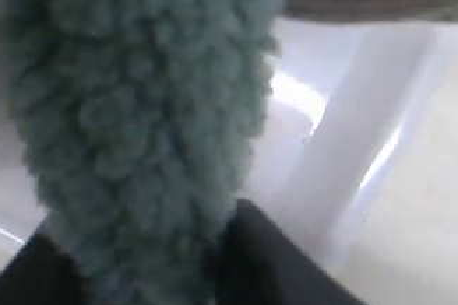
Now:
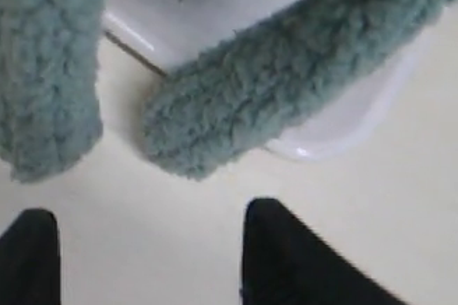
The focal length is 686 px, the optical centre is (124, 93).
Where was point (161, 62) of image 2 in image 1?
hidden
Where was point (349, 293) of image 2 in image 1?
on the gripper
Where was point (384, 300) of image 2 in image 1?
on the gripper
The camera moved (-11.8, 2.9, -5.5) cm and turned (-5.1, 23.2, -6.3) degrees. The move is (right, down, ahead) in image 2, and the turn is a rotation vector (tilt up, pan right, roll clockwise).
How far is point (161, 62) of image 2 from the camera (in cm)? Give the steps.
Same point in image 1: hidden, so can't triangulate
Depth ≈ 22.3 cm
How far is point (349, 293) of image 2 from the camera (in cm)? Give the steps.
Same point in image 1: it moves with the camera, so can't triangulate
Depth ≈ 8.4 cm
